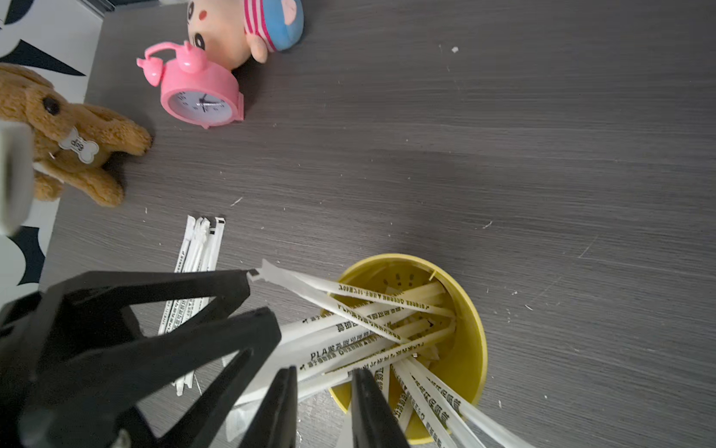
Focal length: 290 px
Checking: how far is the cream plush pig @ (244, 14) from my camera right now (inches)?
14.5
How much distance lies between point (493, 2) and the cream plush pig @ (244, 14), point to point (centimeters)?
32.0
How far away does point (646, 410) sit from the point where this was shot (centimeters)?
29.5
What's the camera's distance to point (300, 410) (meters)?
0.367
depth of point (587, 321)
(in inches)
12.3
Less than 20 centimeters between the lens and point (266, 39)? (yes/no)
No
